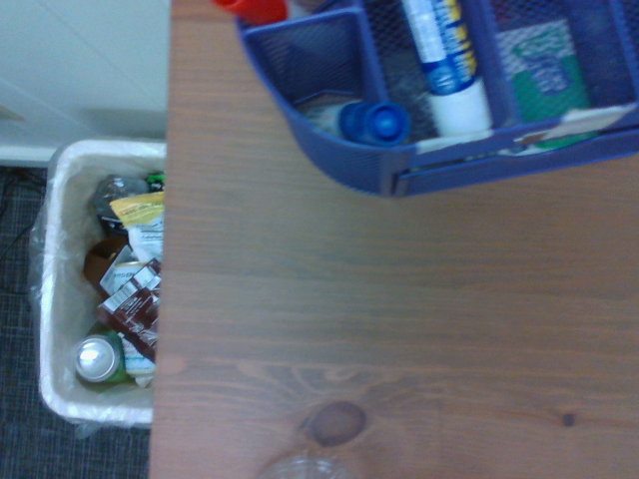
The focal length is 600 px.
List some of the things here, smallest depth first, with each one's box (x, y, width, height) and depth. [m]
1. glue stick: [402, 0, 89, 136], 0.228 m
2. blue mesh desk organizer: [238, 0, 401, 197], 0.286 m
3. white trash bin: [30, 141, 136, 286], 0.701 m
4. brown snack wrapper: [97, 259, 64, 103], 0.724 m

